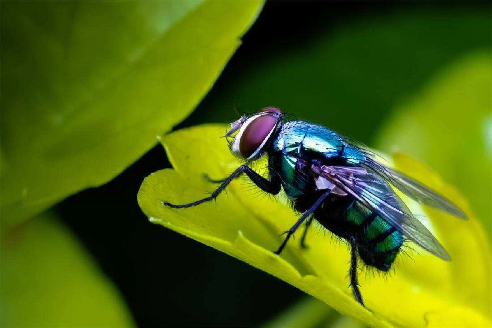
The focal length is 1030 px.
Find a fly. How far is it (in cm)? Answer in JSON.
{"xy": [334, 188], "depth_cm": 4.6}
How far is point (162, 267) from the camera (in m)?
0.055
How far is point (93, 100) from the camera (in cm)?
4.3
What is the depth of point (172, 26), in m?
0.043
